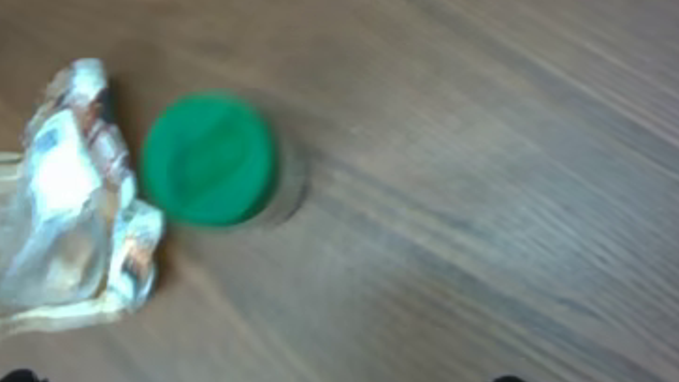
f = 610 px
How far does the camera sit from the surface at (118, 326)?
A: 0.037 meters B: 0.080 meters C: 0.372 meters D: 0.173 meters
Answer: C
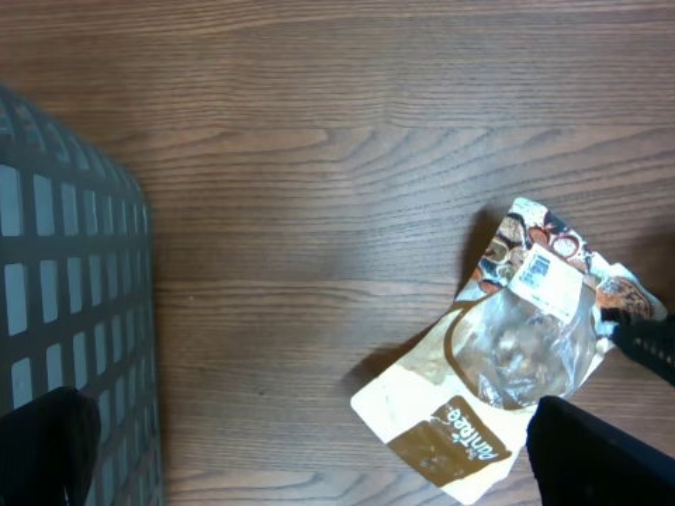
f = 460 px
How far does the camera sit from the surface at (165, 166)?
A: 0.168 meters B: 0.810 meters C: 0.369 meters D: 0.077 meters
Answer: C
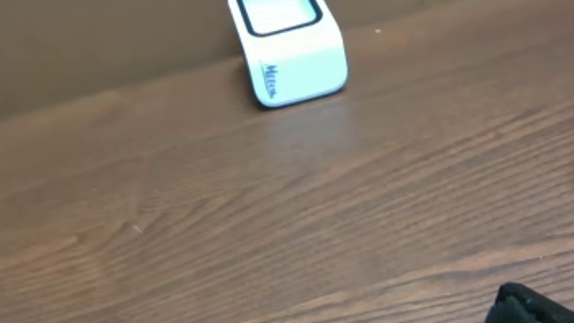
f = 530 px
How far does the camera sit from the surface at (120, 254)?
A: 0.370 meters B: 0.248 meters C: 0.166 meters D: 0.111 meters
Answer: A
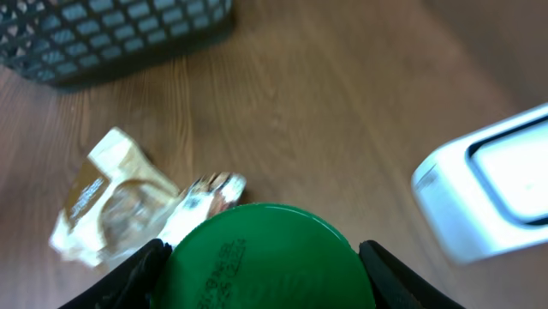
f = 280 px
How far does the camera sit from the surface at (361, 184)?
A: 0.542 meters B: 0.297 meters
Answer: B
